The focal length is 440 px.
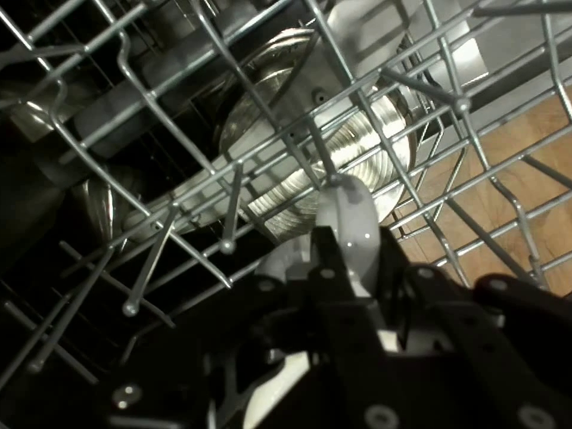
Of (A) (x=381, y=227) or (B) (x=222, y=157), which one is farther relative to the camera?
(B) (x=222, y=157)

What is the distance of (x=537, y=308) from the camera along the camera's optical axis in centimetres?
11.2

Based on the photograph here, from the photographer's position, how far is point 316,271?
0.130 meters

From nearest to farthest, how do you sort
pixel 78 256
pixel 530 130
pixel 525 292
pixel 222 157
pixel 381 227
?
pixel 525 292
pixel 381 227
pixel 78 256
pixel 222 157
pixel 530 130

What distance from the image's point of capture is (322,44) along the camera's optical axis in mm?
237

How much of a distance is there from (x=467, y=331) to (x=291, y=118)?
0.179 metres

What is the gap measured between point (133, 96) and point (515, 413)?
0.185 m

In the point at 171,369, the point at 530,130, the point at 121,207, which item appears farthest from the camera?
the point at 530,130

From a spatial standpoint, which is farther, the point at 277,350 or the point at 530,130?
the point at 530,130

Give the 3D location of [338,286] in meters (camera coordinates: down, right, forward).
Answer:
(0.020, 0.015, 0.123)

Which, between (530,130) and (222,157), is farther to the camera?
(530,130)

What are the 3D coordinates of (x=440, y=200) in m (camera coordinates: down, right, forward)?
(-0.008, 0.086, 0.248)

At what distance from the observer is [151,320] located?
28.0 cm

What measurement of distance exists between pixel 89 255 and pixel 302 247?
0.123m

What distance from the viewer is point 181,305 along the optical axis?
27.8 cm

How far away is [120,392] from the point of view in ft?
0.271

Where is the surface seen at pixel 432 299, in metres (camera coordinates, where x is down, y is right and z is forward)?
(0.023, 0.039, 0.117)

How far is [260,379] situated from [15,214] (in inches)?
5.73

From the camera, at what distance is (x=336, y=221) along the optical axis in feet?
0.544

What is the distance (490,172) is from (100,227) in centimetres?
48.0

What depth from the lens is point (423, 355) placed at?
0.098 metres

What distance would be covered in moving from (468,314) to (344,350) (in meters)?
0.033

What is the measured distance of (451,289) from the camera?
0.122 m
